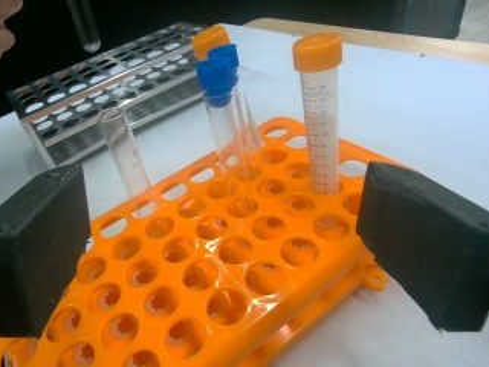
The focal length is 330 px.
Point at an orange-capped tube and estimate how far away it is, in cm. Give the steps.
Location: (320, 115)
Edges: (317, 34), (317, 191)
Apparent size = 191 - 34 = 157 px
Physical size: about 8.3 cm
Depth = focal length * physical size / apparent size = 330 * 8.3 / 157 = 17.4 cm
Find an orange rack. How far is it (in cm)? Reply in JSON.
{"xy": [205, 291], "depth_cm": 15.8}
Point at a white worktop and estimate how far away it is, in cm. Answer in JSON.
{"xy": [427, 115], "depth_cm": 29.7}
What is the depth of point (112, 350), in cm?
14.6
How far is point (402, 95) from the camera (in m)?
0.329
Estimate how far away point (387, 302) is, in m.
0.182
